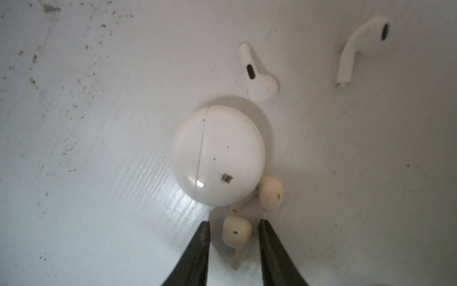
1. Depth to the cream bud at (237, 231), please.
roughly 9.4 cm
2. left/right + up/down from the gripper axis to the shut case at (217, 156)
left by 0.7 cm, up by 4.4 cm
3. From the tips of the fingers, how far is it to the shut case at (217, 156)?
roughly 4.5 cm
